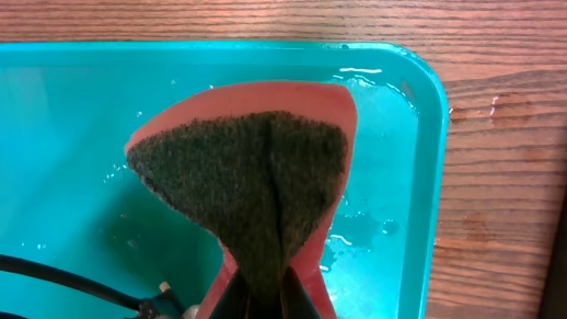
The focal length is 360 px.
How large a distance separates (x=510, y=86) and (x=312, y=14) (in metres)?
0.13

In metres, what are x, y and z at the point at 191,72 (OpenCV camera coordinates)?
(-0.065, -0.061, 0.246)

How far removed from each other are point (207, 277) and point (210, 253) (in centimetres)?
2.2

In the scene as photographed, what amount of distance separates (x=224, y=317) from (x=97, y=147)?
243 millimetres

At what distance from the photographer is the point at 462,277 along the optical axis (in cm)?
26.7

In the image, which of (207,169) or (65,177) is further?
(65,177)

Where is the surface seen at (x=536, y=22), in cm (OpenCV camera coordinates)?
(15.4, -8.4, 22.2)

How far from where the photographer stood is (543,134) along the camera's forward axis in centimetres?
23.8

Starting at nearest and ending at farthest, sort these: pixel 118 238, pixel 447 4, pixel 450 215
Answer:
1. pixel 447 4
2. pixel 450 215
3. pixel 118 238

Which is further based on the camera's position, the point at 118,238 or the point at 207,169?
the point at 118,238

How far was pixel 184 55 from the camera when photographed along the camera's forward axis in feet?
0.78

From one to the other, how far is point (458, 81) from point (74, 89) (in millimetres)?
270

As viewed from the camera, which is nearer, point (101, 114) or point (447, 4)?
point (447, 4)

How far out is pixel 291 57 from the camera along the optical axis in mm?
232

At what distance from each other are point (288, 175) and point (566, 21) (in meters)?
0.24

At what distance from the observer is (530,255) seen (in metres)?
0.26

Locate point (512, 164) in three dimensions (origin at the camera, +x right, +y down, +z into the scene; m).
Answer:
(0.153, 0.004, 0.244)

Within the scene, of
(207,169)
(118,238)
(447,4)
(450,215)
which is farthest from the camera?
(118,238)

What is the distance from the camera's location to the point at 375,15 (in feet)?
0.75

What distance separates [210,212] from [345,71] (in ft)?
0.59

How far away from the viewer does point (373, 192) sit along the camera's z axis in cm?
25.5

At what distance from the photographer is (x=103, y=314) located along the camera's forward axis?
30.3cm

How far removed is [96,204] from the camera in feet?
0.91
